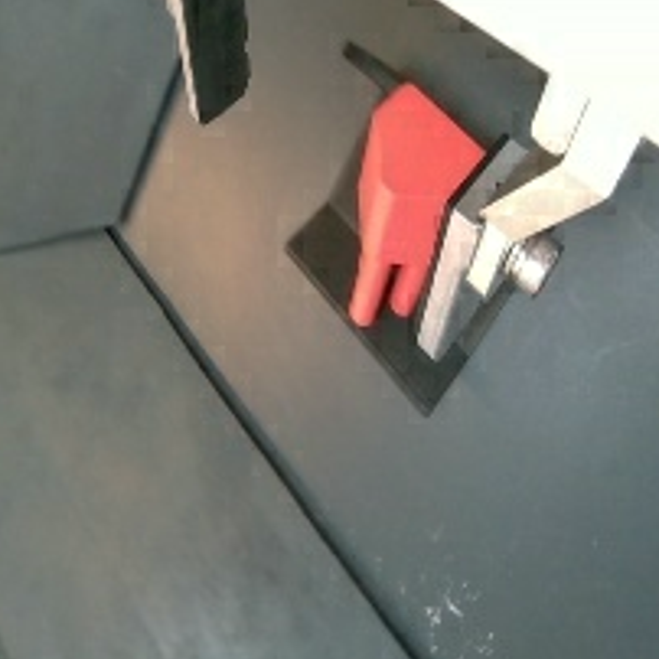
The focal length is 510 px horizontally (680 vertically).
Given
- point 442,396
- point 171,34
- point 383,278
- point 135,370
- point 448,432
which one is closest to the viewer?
point 383,278

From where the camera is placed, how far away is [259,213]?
37.7cm

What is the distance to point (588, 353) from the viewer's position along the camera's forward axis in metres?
0.29

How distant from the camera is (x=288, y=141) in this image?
0.36m

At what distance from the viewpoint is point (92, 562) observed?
36.0 cm

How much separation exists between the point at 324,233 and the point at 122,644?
0.25 m

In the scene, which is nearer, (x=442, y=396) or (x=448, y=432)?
(x=442, y=396)

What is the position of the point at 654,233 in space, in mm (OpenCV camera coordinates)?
(169, -38, 273)

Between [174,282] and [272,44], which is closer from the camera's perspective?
[272,44]

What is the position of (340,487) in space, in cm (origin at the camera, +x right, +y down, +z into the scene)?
(0.8, 8.6, 37.7)

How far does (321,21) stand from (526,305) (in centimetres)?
19.1

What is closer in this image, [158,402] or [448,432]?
[448,432]

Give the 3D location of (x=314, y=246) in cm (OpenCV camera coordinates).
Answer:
(-1.0, -4.1, 33.0)

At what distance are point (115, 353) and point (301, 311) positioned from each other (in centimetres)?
16.2

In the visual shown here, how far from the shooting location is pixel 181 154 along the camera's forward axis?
0.40 m

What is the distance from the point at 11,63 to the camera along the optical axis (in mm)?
365

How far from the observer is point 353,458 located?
1.209 ft

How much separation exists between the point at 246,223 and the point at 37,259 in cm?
20.4

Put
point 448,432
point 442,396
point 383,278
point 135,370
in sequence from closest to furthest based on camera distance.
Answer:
1. point 383,278
2. point 442,396
3. point 448,432
4. point 135,370

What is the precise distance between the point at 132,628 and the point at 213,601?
0.188ft

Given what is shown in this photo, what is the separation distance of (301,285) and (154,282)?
0.15 meters

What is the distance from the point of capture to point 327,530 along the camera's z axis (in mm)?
386

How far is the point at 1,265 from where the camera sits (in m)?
0.43
